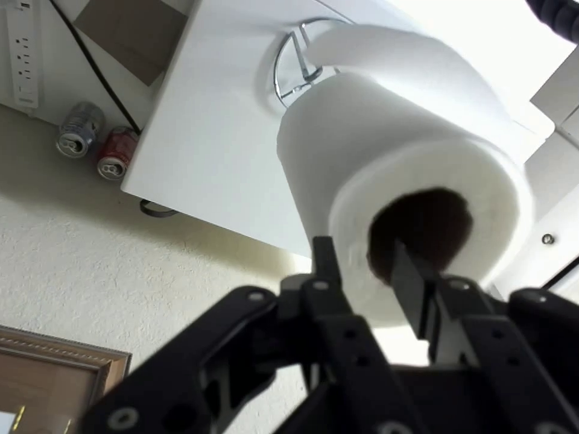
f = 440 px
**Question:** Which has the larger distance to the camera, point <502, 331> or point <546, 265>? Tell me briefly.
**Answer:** Point <546, 265>, I'd say.

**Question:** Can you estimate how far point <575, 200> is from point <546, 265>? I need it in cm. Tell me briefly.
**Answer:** 19.2 centimeters or so.

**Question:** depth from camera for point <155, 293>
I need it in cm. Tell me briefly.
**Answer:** 68.6 centimeters.

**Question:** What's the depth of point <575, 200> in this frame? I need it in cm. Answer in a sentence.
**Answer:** Its depth is about 121.7 centimeters.

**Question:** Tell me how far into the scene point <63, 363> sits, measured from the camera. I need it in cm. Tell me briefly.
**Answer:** 52.6 centimeters, roughly.

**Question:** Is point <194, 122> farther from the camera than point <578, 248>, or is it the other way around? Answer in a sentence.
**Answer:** I'd go with point <578, 248>.

